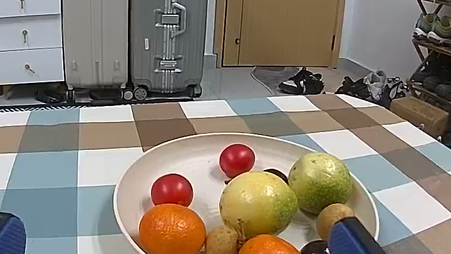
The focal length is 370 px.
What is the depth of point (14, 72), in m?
1.570
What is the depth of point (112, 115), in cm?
44.7
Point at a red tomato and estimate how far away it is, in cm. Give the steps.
Position in the image: (171, 189)
Edges: (151, 188), (192, 190)
Size in the image = √((192 − 151)² + (190 − 188)²) = 41 px
True size ≈ 3.0 cm
Distance from the camera = focal length × true size ÷ size in the image = 370 × 3.0 ÷ 41 = 27.1 cm
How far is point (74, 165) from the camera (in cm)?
33.6
